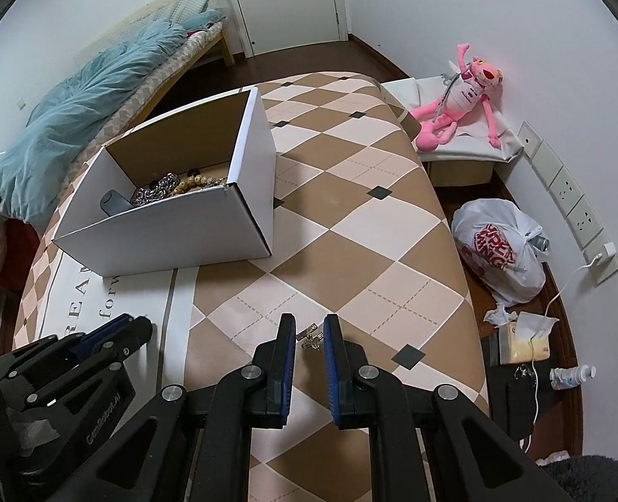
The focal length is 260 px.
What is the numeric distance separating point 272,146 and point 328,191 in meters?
0.067

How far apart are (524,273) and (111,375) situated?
65.7cm

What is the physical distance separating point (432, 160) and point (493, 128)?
23.9 centimetres

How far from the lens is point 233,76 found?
157.1cm

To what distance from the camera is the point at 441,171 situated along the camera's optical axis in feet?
1.979

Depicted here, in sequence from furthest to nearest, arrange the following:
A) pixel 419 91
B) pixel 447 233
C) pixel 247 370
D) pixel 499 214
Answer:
pixel 419 91 → pixel 499 214 → pixel 447 233 → pixel 247 370

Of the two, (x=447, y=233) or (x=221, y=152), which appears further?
(x=221, y=152)

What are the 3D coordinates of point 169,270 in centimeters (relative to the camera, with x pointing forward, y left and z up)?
(18.4, 11.0, -1.5)

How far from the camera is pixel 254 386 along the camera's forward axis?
0.071 metres

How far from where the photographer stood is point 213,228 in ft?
0.471

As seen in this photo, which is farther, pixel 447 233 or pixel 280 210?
pixel 280 210

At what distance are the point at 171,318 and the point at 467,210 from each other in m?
0.683

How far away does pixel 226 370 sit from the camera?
0.456ft

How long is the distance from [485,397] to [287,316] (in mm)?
127

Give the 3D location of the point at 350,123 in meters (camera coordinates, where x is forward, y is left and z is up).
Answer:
(0.245, -0.044, 0.133)

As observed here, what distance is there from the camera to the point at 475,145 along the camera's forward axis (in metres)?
0.556

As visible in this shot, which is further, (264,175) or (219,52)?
(219,52)

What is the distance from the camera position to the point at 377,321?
14.2 cm

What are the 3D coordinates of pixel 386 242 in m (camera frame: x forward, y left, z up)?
(0.168, -0.051, 0.006)

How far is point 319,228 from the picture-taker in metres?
0.182

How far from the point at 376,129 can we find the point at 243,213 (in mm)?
175

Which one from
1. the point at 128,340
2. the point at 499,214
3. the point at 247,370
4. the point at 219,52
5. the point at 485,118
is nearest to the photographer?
the point at 247,370

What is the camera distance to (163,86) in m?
0.770
